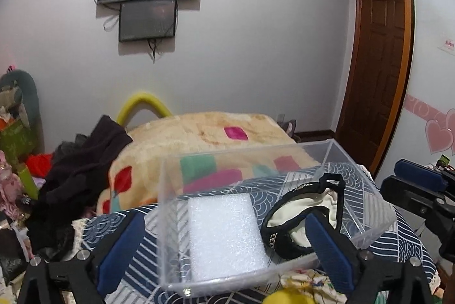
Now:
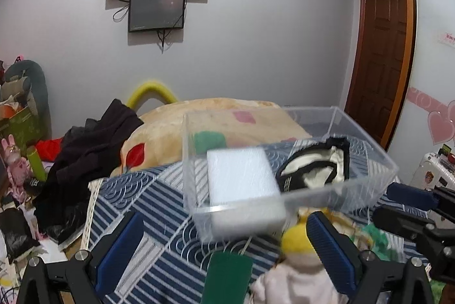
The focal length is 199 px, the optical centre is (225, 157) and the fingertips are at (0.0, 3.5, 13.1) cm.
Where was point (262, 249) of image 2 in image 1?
out of view
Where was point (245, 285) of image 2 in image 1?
out of view
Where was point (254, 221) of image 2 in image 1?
[234, 285]
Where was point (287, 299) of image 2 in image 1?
out of view
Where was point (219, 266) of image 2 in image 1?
out of view
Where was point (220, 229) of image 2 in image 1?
[200, 291]
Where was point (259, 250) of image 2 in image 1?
out of view
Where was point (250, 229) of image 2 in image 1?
[231, 289]
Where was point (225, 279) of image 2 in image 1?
out of view
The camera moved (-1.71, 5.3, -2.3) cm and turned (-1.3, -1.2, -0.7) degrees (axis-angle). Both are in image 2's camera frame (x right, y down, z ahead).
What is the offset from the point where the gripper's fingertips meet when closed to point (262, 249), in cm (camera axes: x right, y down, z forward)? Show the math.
Match in image 1: out of view, so can't triangulate
Depth by eye ≈ 19.2 cm
Right of the camera ≈ 3.9 cm
Down from the camera ≈ 9.7 cm
From the fingertips = (right, down, depth) − fingertips = (3.9, 9.7, 19.2) − (0.0, 3.5, 13.1) = (3.9, 6.2, 6.1) cm
Between the fingers? no
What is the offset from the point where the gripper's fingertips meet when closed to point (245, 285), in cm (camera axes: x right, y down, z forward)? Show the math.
Match in image 1: out of view, so can't triangulate
Depth by eye ≈ 13.8 cm
Right of the camera ≈ 1.6 cm
Down from the camera ≈ 10.5 cm
From the fingertips = (right, down, depth) − fingertips = (1.6, 10.5, 13.8) − (0.0, 3.5, 13.1) = (1.6, 7.0, 0.7) cm
Between the fingers? no
